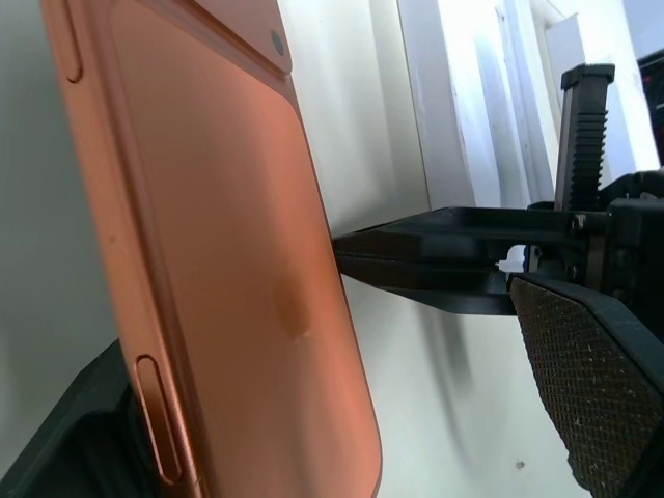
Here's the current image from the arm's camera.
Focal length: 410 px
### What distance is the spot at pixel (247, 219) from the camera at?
~8.4 cm

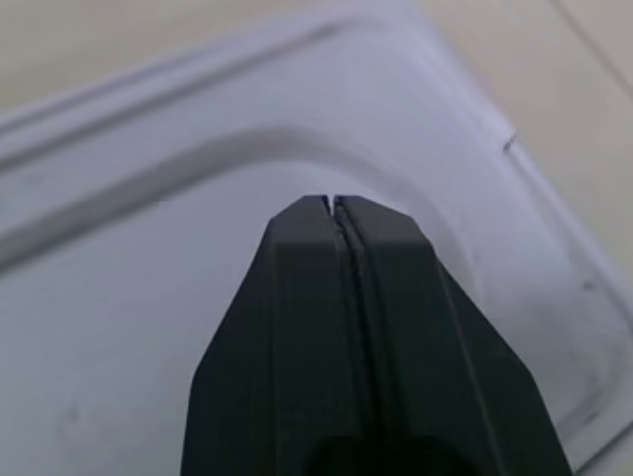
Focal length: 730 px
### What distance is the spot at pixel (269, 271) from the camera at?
~7.4 cm

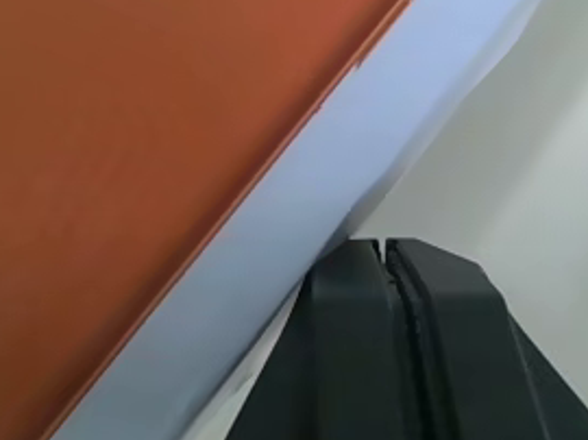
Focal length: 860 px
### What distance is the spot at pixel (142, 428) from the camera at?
~8.2 cm

